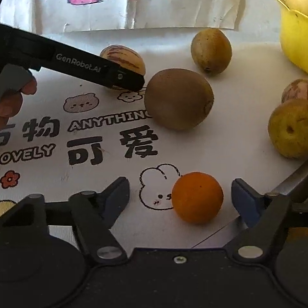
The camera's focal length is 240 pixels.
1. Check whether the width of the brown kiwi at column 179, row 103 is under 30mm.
No
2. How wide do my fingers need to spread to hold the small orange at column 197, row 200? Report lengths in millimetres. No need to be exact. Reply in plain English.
Best guess: 33mm.
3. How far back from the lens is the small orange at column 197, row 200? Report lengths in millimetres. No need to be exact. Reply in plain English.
Roughly 139mm.
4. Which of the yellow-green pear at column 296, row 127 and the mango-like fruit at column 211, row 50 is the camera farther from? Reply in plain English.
the mango-like fruit
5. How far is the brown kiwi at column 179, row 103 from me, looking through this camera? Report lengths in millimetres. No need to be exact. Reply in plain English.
Roughly 190mm.
